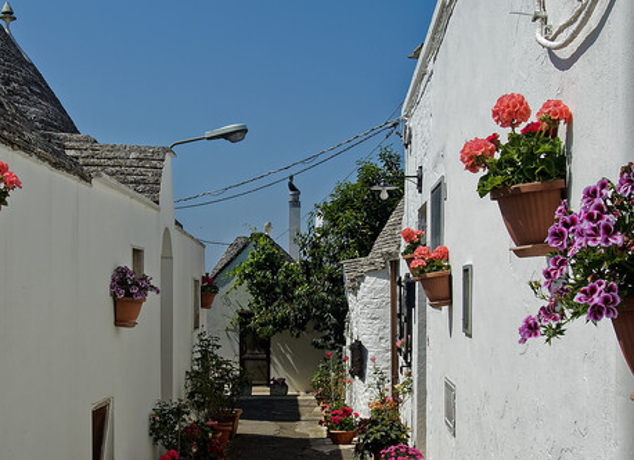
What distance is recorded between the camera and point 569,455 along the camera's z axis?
3.58m

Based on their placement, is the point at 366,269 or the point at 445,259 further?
the point at 366,269

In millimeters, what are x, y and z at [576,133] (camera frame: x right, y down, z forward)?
(1062, -387, 3649)

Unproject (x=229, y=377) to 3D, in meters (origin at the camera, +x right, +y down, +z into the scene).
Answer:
(-1.75, 2.93, 16.62)

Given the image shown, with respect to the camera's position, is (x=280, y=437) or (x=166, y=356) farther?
(x=280, y=437)

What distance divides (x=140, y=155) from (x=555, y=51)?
893 cm

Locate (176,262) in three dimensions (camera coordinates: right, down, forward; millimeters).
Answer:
(-2320, 540, 13855)

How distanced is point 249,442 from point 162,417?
15.2 feet

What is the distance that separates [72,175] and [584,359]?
5.60 metres

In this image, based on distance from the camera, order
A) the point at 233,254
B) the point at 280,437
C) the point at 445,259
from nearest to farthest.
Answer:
1. the point at 445,259
2. the point at 280,437
3. the point at 233,254

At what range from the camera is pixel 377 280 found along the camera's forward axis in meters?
15.2

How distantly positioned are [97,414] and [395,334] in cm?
626

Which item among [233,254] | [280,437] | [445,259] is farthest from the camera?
[233,254]

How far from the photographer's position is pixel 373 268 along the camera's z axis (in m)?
15.3

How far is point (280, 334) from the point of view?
25.6 metres

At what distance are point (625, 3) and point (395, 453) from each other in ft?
25.2

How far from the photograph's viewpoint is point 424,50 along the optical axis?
31.9 feet

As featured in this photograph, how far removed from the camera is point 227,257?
29.9 metres

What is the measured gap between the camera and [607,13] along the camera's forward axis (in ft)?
10.8

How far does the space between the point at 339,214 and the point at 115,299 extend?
14111 millimetres

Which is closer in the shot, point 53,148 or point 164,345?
point 53,148

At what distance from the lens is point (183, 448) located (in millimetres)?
11705

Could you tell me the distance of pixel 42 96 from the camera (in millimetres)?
11250
